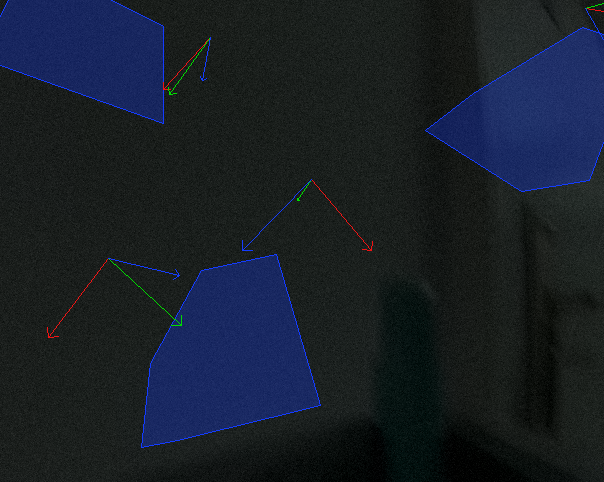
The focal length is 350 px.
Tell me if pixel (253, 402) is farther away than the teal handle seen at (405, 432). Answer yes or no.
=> Yes
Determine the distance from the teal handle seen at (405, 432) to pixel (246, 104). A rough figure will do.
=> 7 inches
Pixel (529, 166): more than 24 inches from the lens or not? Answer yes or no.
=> No
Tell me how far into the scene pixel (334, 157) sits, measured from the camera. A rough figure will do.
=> 8 inches
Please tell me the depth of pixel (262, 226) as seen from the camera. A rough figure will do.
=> 7 inches
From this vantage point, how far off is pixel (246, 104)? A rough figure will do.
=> 7 inches
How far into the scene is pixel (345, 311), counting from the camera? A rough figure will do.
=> 8 inches
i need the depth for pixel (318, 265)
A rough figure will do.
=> 8 inches
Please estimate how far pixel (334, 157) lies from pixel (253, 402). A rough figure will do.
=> 6 inches
